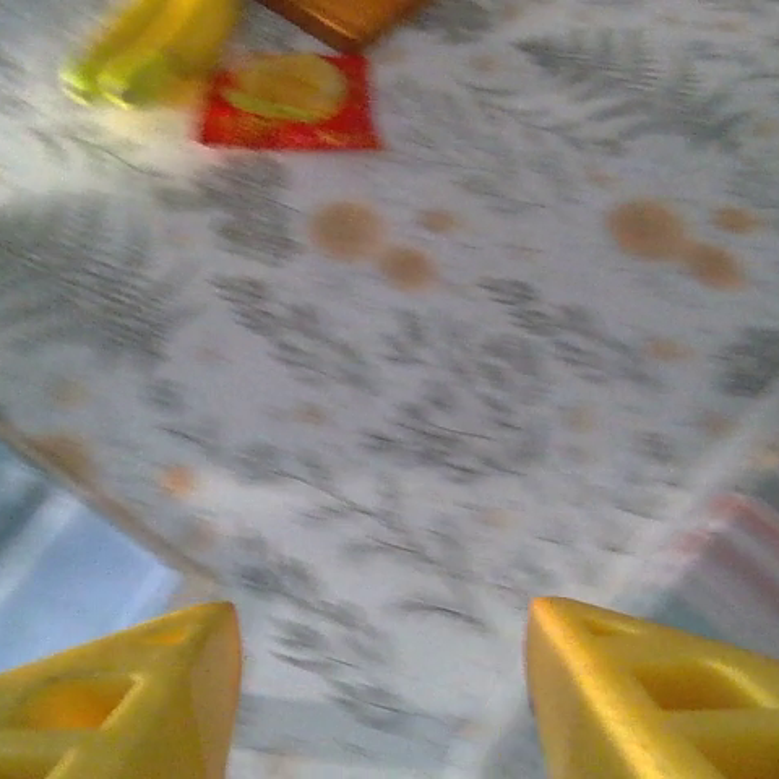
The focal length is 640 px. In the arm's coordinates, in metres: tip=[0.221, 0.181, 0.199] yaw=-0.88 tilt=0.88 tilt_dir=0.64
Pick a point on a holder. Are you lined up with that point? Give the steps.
Holder: pixel (0, 552)
Going straight down, the gripper lands at: (358, 670)
Gap right in the picture: about -0.153 m
Gap up in the picture: about 0.047 m
Picture right, in the arm's axes = (cos(yaw), sin(yaw)) = (cos(-0.88), sin(-0.88)) = (0.637, -0.771)
Picture up, in the arm's axes = (-sin(yaw), cos(yaw)) = (0.771, 0.637)
Move = gap right * picture right + gap up * picture up = -0.153 * (0.637, -0.771) + 0.047 * (0.771, 0.637) = (-0.061, 0.148) m
Target = tip + move = (0.221, 0.181) + (-0.061, 0.148) = (0.160, 0.329) m
Length of the move = sqrt((-0.061)^2 + 0.148^2) = 0.160 m
Lined up (within 0.02 m)? 0.160 >= 0.02, so no
